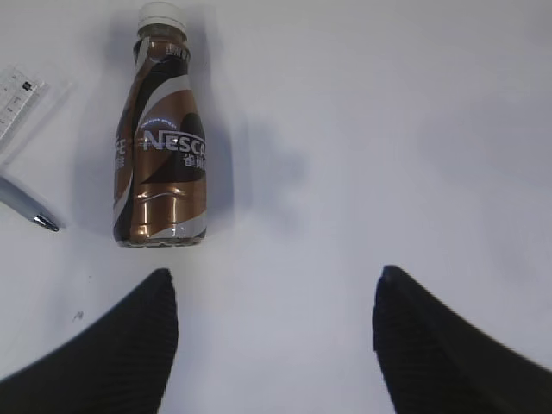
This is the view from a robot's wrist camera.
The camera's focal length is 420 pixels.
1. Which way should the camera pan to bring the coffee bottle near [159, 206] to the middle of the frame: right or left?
left
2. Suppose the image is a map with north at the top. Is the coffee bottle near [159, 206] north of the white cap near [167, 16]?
no
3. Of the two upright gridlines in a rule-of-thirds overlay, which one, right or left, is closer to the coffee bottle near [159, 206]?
left
